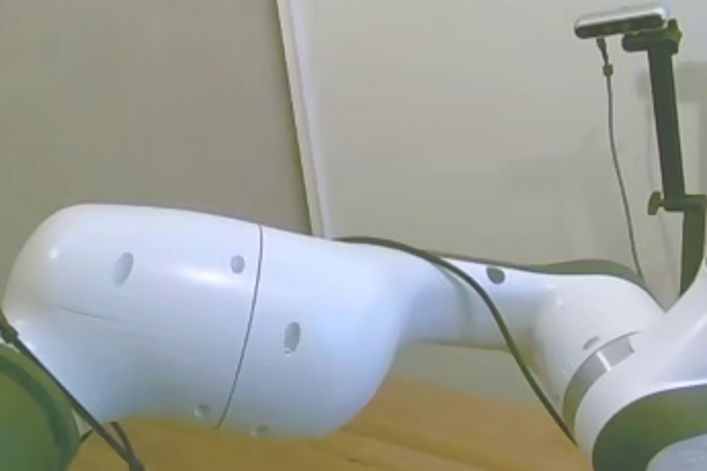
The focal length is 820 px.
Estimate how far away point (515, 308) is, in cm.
54.4
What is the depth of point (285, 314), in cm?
38.0
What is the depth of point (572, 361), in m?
0.508
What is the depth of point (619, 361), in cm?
47.8
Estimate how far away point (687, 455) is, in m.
0.454
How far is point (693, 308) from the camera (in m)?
0.467
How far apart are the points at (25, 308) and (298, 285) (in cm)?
12.2
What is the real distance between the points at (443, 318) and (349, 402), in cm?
13.9
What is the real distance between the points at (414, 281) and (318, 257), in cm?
9.6
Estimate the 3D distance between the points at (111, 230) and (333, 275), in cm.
10.6
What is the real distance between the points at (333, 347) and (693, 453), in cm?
21.8
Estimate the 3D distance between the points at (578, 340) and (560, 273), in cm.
6.7
